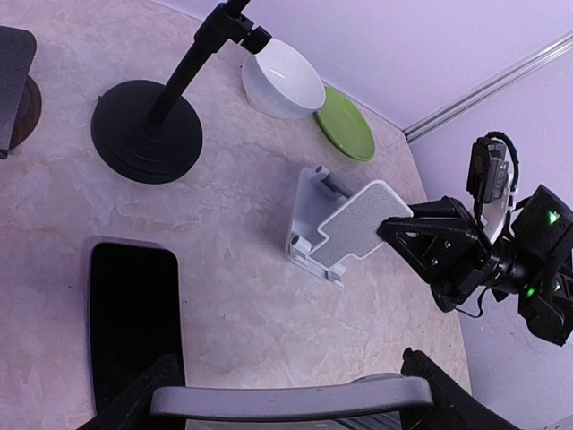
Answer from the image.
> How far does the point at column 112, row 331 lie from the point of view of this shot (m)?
Depth: 0.188 metres.
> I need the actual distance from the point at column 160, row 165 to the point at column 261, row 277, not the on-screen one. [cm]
14.1 centimetres
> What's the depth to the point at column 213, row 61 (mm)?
Looks like 379 millimetres.
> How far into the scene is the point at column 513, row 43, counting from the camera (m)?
0.505 metres or so.
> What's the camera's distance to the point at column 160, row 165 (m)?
Roughly 0.255 metres from the viewpoint.
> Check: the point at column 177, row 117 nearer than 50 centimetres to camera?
yep
